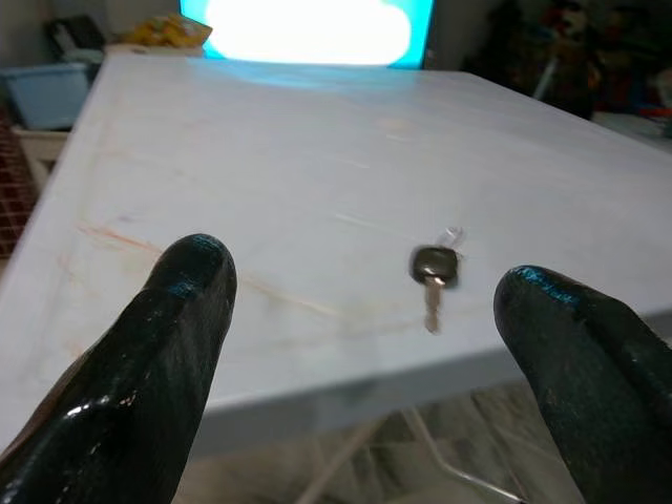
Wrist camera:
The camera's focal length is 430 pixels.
The range from the camera to pixel <415, 323> is twenty-five centimetres.
Taking depth into account, pixel <343, 226> and pixel <469, 445> are eighty centimetres apart.
The distance between the lens and pixel <469, 445> is ninety-four centimetres.
Pixel <7, 107> lies at a distance from pixel <415, 323> of about one hundred twenty-seven centimetres.
The actual distance between pixel <258, 265> and pixel <244, 173> is close to fourteen centimetres.
Pixel <65, 311> has a depth from the camera of twenty-three centimetres.
